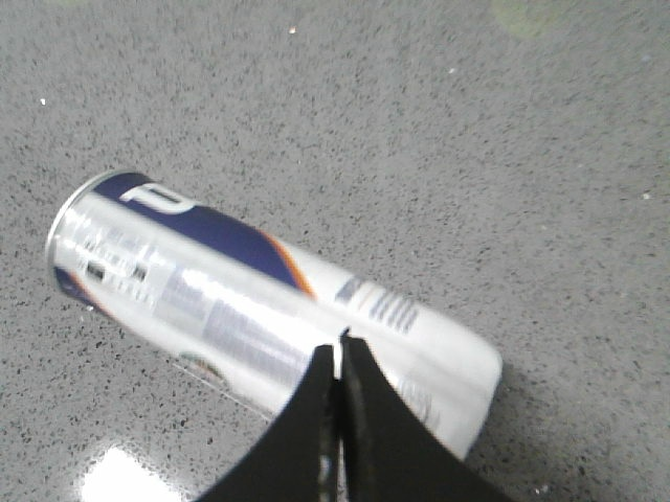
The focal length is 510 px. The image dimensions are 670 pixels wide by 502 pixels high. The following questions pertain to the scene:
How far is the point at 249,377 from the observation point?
0.599 feet

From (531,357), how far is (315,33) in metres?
0.278

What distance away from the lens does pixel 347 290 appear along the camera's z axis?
18.8cm

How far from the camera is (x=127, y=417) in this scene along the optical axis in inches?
10.60

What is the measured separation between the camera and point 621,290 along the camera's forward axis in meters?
0.290

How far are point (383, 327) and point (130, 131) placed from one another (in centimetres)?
26.5

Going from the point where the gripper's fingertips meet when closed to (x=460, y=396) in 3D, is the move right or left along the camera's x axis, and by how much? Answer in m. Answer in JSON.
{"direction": "right", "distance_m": 0.038}

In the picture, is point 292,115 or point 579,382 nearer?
point 579,382

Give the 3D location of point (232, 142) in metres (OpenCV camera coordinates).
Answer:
(-0.067, -0.066, 0.352)

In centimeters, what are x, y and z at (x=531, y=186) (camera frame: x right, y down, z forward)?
(12.5, -3.3, 32.4)

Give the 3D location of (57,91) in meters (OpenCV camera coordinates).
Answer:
(-0.201, -0.108, 0.380)

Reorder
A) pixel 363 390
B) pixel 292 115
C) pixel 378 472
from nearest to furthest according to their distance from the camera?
pixel 378 472 → pixel 363 390 → pixel 292 115

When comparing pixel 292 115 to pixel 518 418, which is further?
pixel 292 115

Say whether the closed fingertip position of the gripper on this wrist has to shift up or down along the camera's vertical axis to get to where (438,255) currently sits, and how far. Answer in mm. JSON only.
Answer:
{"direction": "up", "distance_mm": 22}

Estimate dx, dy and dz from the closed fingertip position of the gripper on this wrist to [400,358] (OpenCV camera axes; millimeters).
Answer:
(20, 8, 54)

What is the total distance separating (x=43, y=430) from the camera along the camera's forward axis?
26.8 cm

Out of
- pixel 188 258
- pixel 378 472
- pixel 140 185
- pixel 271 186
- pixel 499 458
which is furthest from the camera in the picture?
pixel 271 186

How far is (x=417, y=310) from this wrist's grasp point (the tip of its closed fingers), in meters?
0.075

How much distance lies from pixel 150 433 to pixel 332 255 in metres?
0.136

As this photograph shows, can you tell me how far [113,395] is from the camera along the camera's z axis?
0.902 ft

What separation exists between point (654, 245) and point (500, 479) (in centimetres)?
16.3

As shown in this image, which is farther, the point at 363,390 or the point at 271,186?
the point at 271,186

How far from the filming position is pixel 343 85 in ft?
1.220

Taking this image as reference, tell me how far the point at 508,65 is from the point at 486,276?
0.169m

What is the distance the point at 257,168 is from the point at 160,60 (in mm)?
129

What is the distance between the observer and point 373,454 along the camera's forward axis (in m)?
0.071

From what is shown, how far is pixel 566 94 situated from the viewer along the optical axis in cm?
35.7
